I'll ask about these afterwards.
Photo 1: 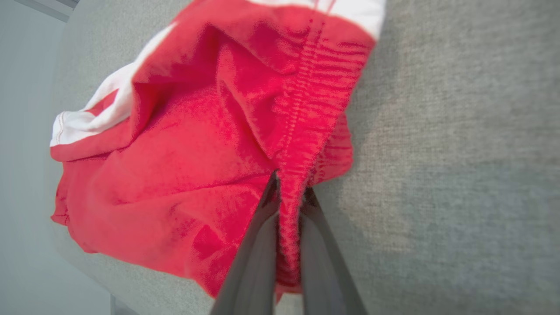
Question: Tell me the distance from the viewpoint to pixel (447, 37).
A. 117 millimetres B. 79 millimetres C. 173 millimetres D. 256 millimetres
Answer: B. 79 millimetres

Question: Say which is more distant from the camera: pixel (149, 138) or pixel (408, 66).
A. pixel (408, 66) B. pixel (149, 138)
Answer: B. pixel (149, 138)

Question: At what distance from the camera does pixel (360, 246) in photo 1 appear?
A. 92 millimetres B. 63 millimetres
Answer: A. 92 millimetres

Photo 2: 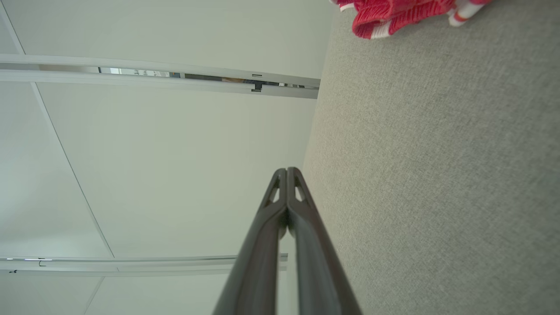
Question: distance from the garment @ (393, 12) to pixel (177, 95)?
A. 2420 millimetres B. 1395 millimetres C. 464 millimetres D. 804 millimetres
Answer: D. 804 millimetres

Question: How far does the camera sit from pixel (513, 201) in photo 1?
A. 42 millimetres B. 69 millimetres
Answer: B. 69 millimetres

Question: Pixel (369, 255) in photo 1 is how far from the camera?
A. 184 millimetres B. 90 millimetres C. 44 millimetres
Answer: B. 90 millimetres

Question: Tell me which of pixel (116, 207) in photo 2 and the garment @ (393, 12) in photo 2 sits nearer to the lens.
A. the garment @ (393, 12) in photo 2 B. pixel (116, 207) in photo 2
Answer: A. the garment @ (393, 12) in photo 2

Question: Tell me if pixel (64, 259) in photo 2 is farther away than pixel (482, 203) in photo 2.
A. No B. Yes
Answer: B. Yes

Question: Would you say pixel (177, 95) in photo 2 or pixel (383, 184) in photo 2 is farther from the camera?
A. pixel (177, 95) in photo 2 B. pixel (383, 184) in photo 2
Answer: A. pixel (177, 95) in photo 2

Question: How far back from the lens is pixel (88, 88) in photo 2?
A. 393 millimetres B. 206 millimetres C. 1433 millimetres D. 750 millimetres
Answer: D. 750 millimetres

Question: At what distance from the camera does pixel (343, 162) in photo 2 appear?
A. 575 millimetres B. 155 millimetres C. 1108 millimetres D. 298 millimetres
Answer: D. 298 millimetres

